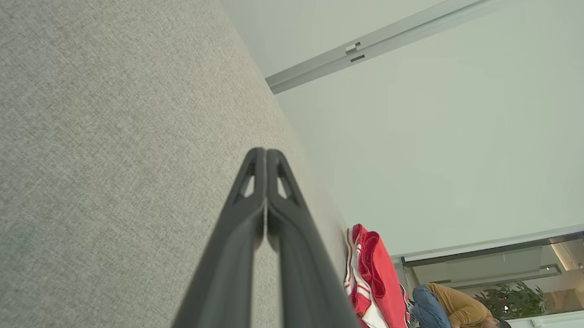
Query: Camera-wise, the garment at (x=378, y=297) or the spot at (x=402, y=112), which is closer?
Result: The garment at (x=378, y=297).
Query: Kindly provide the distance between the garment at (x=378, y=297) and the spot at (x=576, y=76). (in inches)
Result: 29.4 inches.
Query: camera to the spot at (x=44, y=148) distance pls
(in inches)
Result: 4.8 inches.
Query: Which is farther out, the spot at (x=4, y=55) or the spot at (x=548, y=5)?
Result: The spot at (x=548, y=5).
